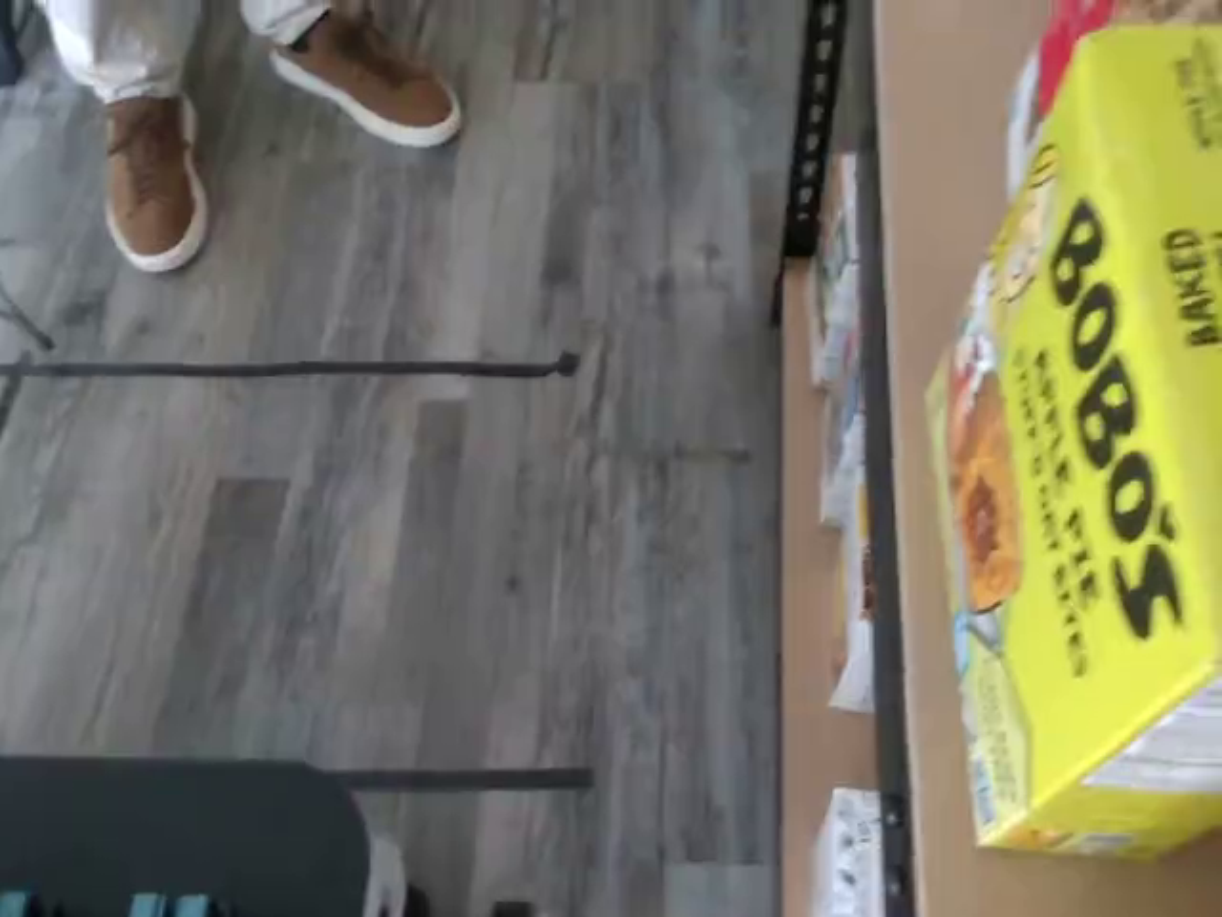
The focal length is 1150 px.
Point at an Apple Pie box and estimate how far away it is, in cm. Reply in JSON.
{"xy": [1075, 392], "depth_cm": 25.9}
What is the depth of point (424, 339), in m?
1.352
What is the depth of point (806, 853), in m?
0.959
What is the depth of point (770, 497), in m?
1.205
